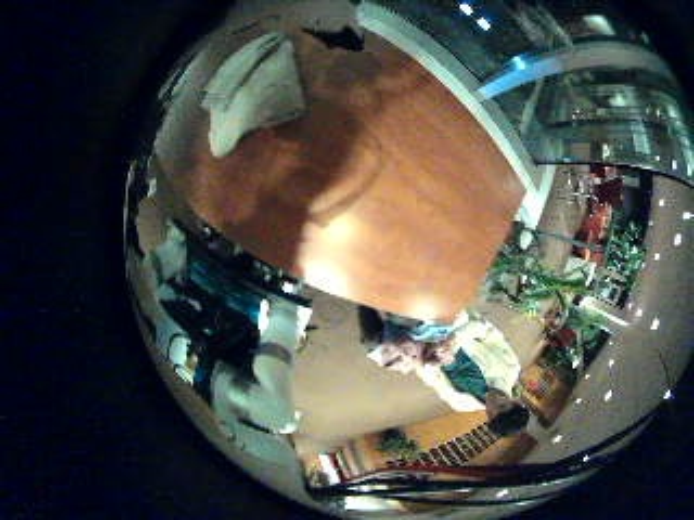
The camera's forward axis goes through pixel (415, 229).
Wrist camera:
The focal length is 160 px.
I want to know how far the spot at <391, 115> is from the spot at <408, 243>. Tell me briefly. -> Roughly 31.0 cm in a straight line.
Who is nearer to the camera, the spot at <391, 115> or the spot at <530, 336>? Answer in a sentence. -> The closer one is the spot at <391, 115>.
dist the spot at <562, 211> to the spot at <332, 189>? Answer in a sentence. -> That's roughly 366.7 cm.
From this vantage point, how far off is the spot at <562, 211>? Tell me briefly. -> Estimated at 243.0 cm.
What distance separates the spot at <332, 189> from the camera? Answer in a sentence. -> It's 31.1 cm away.
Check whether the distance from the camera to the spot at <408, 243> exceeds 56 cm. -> Nope
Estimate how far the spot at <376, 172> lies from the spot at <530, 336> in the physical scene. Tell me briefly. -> 504.0 cm
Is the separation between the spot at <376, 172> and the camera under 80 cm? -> Yep
